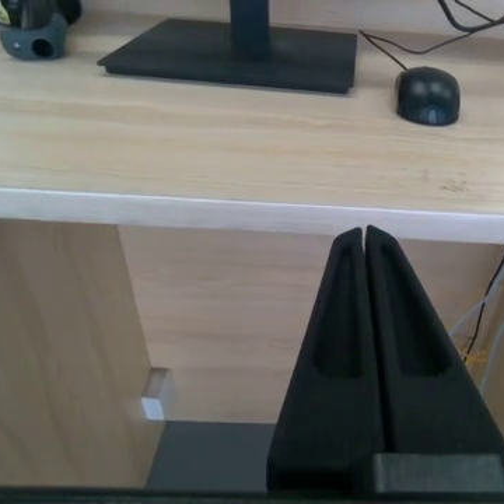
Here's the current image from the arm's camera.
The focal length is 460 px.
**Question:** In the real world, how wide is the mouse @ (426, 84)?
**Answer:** 4.9 centimeters.

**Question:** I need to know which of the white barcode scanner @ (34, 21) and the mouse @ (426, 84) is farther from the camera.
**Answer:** The white barcode scanner.

